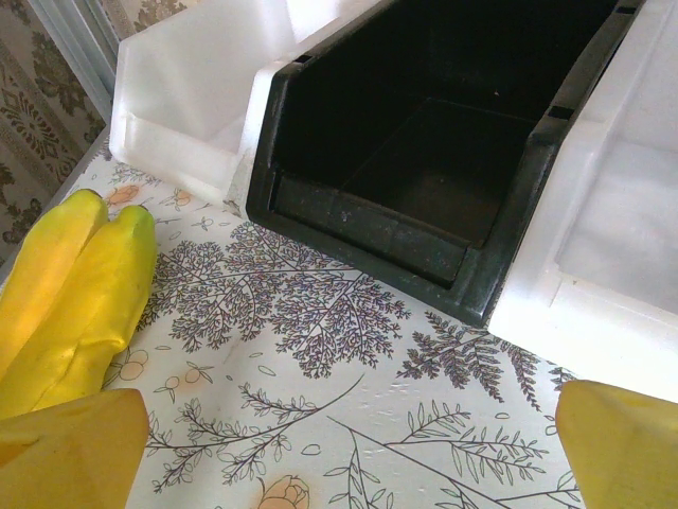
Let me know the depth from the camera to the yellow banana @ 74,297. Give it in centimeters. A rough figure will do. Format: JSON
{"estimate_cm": 17}
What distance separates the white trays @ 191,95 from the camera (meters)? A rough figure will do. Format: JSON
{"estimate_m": 0.28}
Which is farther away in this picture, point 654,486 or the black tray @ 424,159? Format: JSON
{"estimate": "black tray @ 424,159"}
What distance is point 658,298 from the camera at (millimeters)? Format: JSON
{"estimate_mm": 171}
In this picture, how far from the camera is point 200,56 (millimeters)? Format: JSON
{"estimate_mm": 272}
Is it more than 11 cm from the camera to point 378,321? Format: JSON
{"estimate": true}
